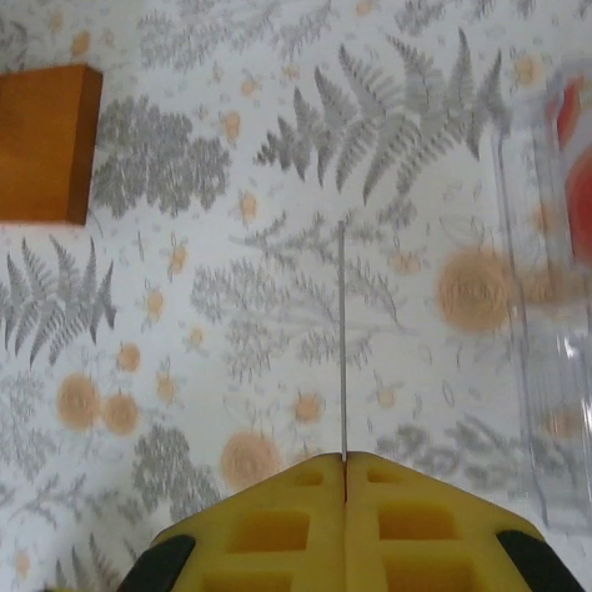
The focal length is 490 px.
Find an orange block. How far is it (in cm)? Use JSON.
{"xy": [10, 143], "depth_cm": 37.4}
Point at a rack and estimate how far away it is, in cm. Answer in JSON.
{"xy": [585, 419], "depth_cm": 24.0}
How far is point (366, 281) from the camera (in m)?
0.284
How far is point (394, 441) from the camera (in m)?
0.271
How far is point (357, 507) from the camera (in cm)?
7.0
